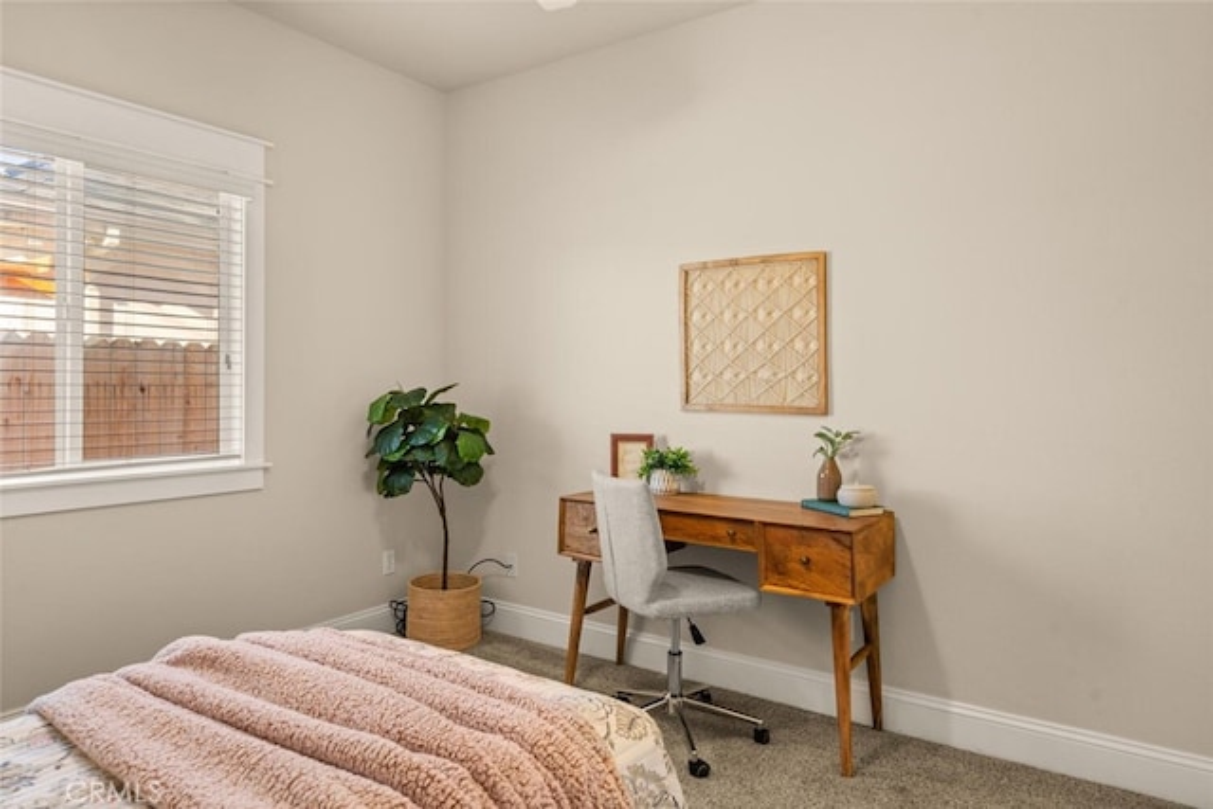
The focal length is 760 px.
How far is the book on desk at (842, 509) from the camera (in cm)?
273.3
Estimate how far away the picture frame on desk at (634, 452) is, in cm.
342.2
